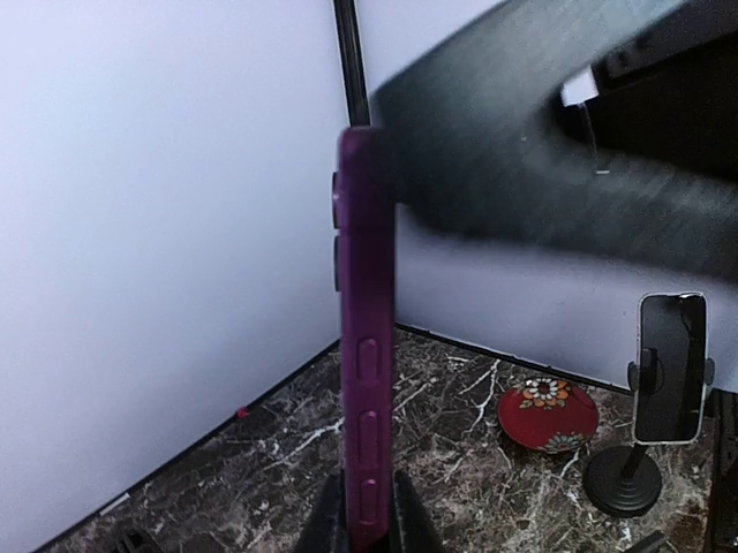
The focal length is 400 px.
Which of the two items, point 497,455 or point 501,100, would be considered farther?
point 497,455

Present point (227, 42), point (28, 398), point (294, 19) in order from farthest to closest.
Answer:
1. point (294, 19)
2. point (227, 42)
3. point (28, 398)

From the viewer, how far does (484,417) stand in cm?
55.8

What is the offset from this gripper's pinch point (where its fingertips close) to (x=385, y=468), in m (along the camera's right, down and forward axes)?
(0.002, -0.020, -0.026)

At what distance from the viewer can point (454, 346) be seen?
736 mm

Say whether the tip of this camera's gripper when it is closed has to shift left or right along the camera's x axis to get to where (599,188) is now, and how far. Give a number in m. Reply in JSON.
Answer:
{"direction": "right", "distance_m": 0.019}

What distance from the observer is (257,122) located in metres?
0.590

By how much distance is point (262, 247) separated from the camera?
645 millimetres

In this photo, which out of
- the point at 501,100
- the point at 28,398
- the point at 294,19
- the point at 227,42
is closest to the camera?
the point at 501,100

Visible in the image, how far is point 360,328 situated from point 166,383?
587 millimetres

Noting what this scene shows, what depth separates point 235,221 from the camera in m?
0.597

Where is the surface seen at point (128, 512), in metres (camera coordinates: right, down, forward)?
(-0.338, 0.342, 0.440)

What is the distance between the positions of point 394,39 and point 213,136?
37.5cm

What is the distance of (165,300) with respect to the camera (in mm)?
526

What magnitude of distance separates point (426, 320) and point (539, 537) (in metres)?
0.545

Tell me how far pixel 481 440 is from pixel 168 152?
0.601 metres

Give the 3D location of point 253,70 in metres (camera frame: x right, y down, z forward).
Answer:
(-0.171, -0.333, 0.559)

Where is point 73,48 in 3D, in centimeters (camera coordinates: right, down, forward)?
(-35.8, -28.7, 34.5)

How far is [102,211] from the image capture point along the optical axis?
432mm

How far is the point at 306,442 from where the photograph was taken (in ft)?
1.838

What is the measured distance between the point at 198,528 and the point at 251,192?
1.664ft

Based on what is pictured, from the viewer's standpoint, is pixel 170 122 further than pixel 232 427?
No

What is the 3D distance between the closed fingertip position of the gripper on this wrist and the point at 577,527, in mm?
444

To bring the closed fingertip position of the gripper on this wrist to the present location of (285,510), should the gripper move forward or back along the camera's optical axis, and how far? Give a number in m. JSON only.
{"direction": "forward", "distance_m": 0.358}

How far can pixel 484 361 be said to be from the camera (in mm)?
681

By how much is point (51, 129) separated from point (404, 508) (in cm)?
52.9

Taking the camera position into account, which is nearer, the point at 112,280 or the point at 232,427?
the point at 112,280
